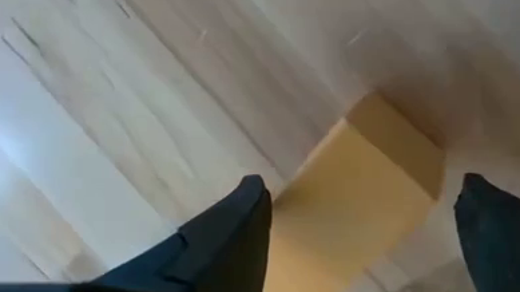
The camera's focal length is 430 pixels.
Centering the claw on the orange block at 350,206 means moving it 0.3 cm left and 0.1 cm down.
